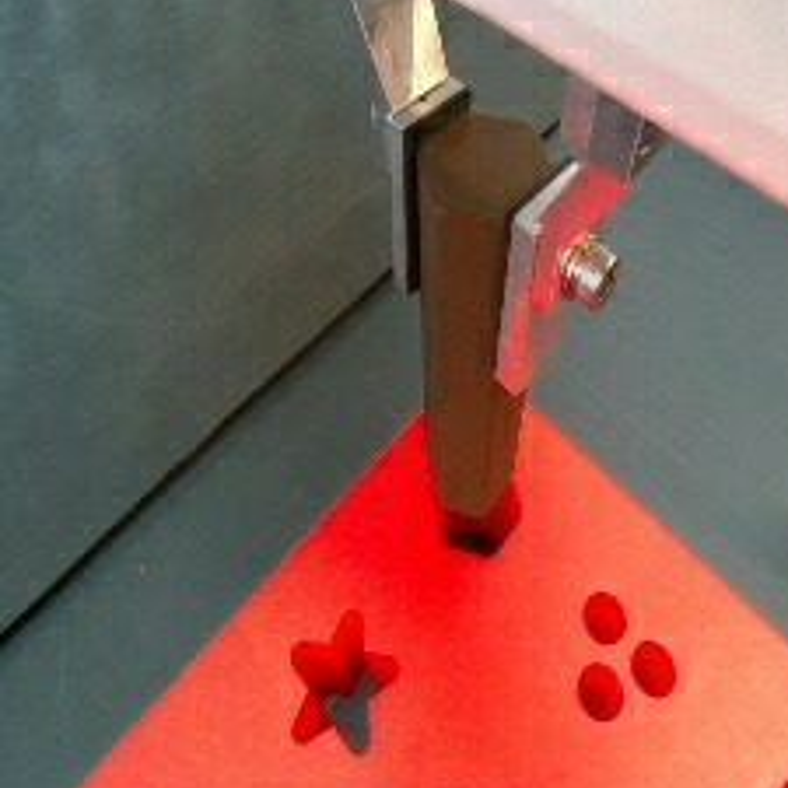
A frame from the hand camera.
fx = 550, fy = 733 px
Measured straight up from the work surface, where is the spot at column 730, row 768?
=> Its height is 5.0 centimetres.
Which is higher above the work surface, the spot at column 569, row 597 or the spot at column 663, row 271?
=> It's the spot at column 569, row 597.
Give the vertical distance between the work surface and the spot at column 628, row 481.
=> It's 0.0 centimetres up.
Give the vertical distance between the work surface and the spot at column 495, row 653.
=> It's 4.9 centimetres up.
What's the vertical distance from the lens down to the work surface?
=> The camera is at 23.9 centimetres.
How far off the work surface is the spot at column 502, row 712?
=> It's 4.9 centimetres up.
